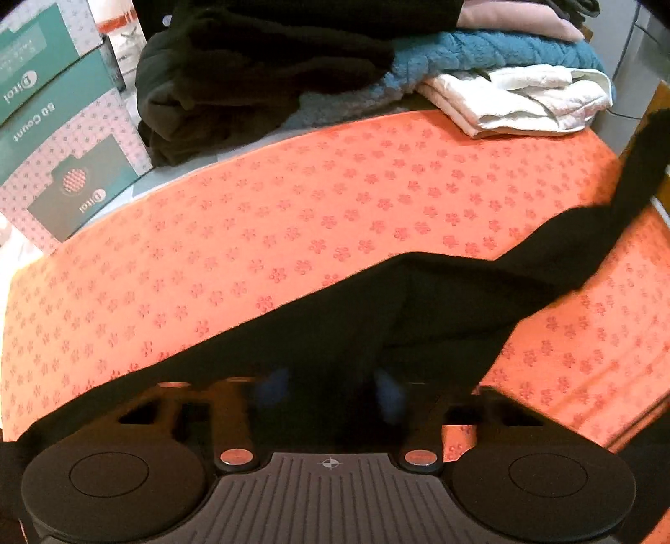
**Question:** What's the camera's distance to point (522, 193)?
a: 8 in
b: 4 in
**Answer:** a: 8 in

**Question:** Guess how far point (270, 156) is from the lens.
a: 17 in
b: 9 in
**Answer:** b: 9 in

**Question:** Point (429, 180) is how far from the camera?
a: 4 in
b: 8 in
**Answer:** b: 8 in

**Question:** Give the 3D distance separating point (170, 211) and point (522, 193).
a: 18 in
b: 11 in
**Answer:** b: 11 in

